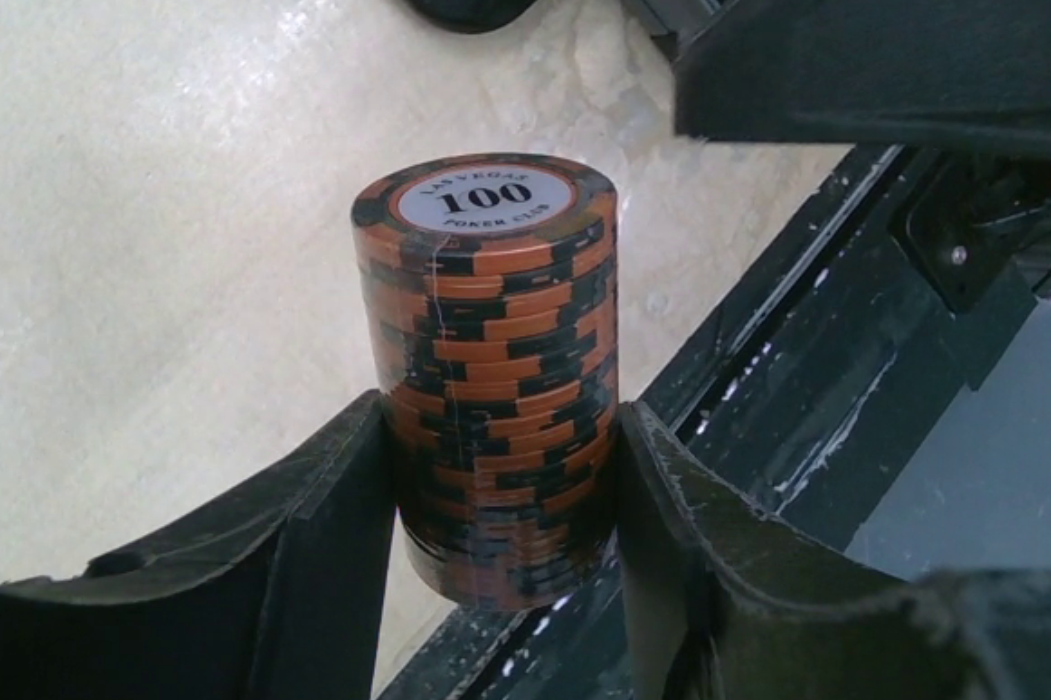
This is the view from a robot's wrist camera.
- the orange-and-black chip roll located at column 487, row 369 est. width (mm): 36
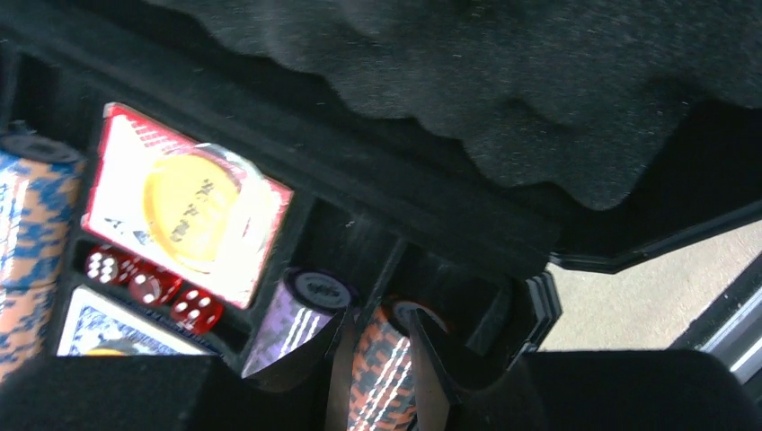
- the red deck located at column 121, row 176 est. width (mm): 92
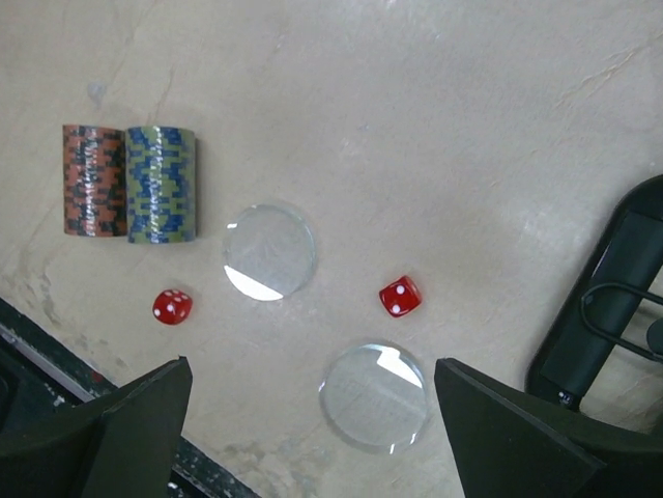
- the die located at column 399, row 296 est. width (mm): 20
